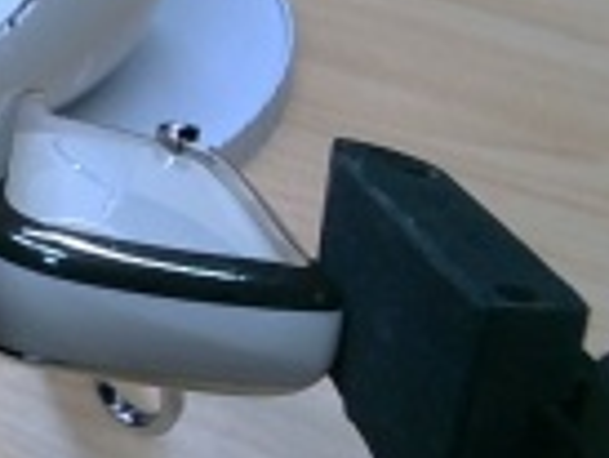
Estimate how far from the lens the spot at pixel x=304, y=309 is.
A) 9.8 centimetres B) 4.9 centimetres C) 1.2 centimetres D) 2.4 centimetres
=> A)
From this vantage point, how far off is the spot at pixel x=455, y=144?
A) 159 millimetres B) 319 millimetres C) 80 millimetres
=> B)
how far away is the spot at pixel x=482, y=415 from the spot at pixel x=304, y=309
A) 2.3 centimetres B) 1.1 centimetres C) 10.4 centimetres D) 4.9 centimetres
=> A)
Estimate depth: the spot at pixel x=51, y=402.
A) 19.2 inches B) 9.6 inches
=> B)
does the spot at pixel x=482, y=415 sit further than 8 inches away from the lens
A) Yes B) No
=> B)
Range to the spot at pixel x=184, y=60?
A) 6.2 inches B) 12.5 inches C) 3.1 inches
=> B)
